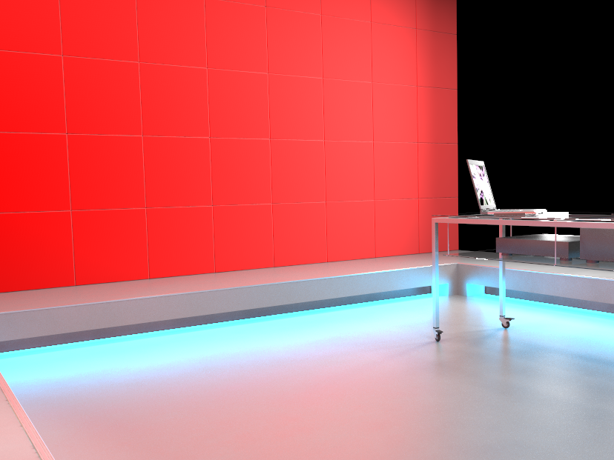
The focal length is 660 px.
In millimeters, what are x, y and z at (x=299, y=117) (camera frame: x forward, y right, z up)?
(5240, -61, 893)

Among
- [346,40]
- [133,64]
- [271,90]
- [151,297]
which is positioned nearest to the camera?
[151,297]

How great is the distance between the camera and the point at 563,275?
169 inches

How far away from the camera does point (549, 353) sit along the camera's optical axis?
3229 mm

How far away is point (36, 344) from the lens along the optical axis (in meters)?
3.70

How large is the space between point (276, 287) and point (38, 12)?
2.30 metres

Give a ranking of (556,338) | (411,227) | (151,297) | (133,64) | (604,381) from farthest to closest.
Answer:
(411,227) > (133,64) > (151,297) > (556,338) > (604,381)

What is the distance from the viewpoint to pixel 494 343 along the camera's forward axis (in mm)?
3480

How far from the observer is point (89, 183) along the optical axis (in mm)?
4411

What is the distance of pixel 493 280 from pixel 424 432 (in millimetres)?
2780

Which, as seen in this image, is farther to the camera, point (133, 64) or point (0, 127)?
point (133, 64)

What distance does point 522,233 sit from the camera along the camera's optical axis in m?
5.55

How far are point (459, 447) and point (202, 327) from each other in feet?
7.66

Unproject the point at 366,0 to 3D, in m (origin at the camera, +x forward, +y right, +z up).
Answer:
(5.55, 0.50, 1.92)

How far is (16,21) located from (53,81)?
40cm

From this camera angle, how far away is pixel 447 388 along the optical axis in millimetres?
2710

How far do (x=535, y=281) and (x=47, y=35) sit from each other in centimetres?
360

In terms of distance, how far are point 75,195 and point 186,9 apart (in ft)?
5.07

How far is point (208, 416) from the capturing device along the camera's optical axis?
8.05 feet

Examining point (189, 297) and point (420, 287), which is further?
point (420, 287)

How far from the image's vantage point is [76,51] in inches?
171

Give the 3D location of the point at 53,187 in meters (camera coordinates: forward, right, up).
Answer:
(4.30, -1.64, 0.27)

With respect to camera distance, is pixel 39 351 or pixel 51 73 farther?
pixel 51 73
